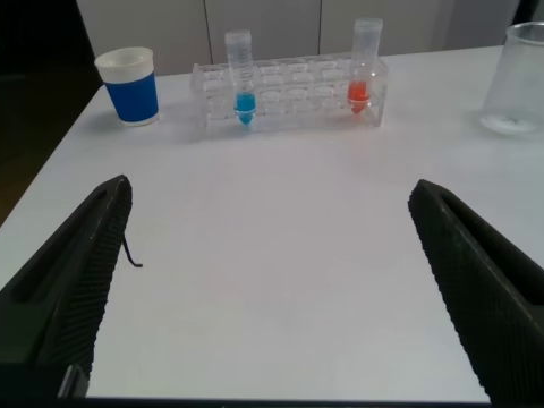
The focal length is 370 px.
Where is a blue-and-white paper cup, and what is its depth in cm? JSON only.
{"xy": [125, 66], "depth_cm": 46.6}
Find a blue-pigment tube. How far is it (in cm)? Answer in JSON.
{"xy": [238, 39], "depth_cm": 43.7}
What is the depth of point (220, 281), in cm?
30.6
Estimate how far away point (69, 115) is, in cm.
233.1
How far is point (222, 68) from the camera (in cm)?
48.7
